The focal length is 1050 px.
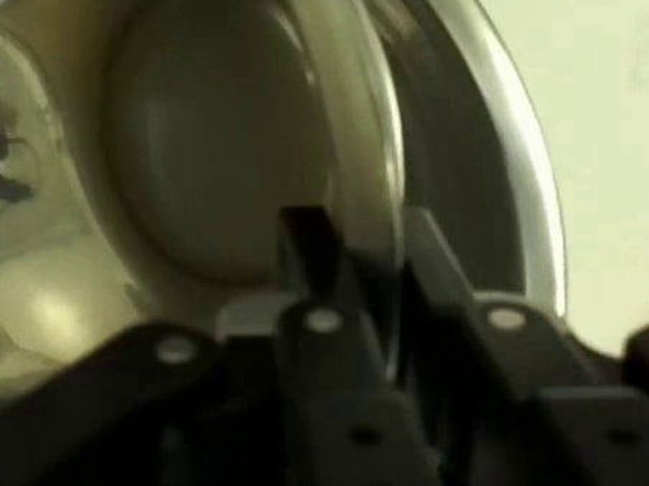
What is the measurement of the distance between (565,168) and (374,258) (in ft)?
0.933

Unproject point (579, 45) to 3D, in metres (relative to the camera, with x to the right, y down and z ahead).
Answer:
(0.095, -0.075, 0.413)

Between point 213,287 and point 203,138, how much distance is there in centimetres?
3.6

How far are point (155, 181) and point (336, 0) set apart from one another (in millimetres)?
108

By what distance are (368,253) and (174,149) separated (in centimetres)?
10.2

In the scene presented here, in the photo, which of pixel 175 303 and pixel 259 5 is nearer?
pixel 259 5

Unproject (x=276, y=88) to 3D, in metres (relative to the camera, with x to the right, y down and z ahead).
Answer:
(-0.010, -0.032, 0.214)

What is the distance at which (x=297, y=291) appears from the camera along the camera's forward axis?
5.68 inches

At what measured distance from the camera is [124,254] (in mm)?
253

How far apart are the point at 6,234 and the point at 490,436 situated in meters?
0.163

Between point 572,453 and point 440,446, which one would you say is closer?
point 572,453

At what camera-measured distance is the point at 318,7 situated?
14.6 cm

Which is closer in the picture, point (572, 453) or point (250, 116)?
point (572, 453)

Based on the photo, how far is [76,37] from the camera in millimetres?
239

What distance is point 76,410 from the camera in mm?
106

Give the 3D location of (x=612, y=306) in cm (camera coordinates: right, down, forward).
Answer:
(10.6, 2.3, 41.7)

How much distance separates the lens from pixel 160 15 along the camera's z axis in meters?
0.228

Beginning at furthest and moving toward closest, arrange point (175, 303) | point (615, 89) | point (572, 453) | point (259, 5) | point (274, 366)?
point (615, 89)
point (175, 303)
point (259, 5)
point (274, 366)
point (572, 453)

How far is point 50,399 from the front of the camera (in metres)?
0.109

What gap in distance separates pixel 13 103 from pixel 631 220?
251 mm

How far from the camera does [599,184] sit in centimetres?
41.4

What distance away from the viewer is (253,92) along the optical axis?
0.218 metres

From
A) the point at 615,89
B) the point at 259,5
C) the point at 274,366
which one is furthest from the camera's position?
the point at 615,89
